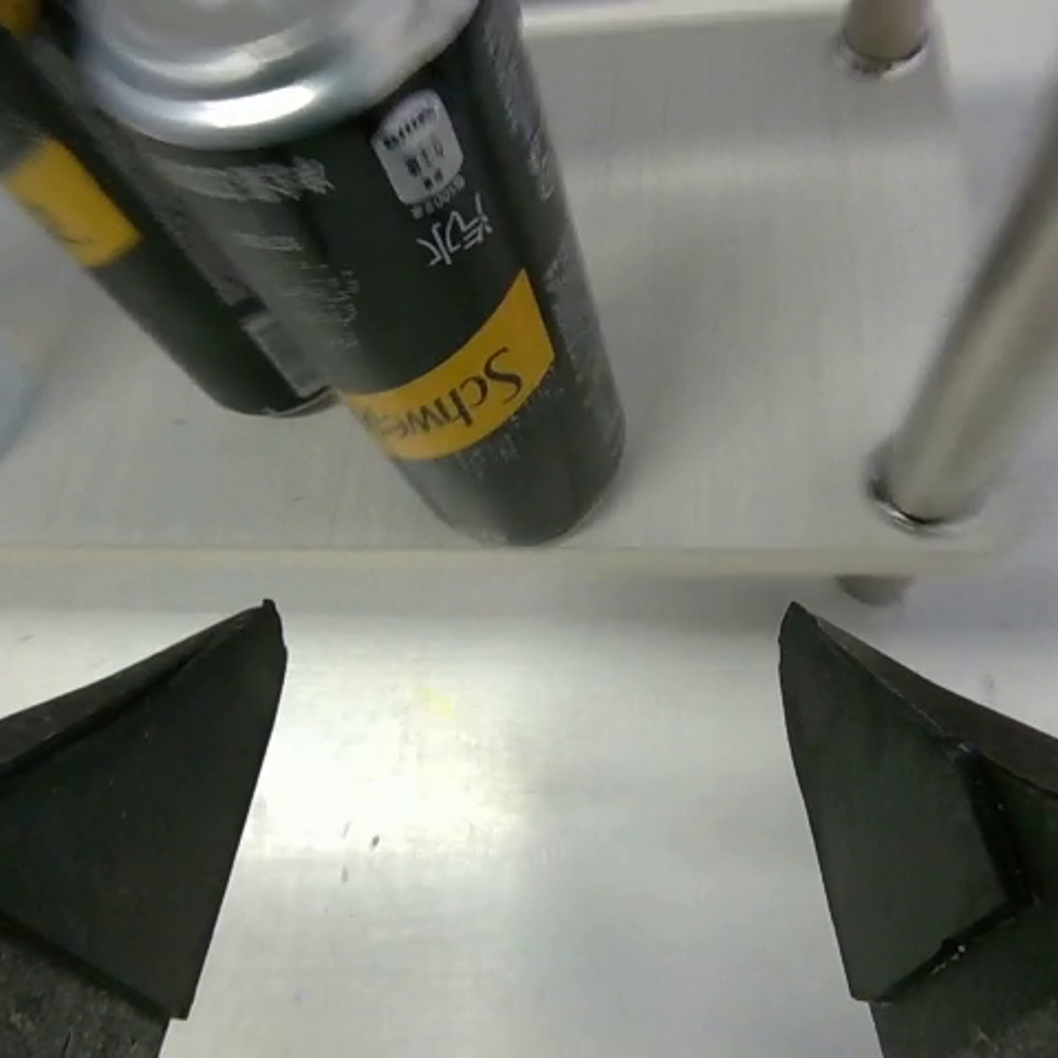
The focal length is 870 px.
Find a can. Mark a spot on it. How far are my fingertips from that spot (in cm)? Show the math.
Where the fingertips would meet: at (526, 632), depth ≈ 14.9 cm
Can: at (360, 148), depth ≈ 10.5 cm
Forward = object depth - fingertip depth = 10.5 - 14.9 = -4.4 cm
Right of the fingertips ≈ -1.9 cm
Down from the fingertips ≈ -6.4 cm
Distance = sqrt(forward^2 + right^2 + down^2) = sqrt((-4.4)^2 + (-1.9)^2 + (-6.4)^2) = 8.0 cm
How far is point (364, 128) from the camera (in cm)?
10.3
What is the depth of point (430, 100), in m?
0.11
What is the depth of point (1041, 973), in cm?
6.7
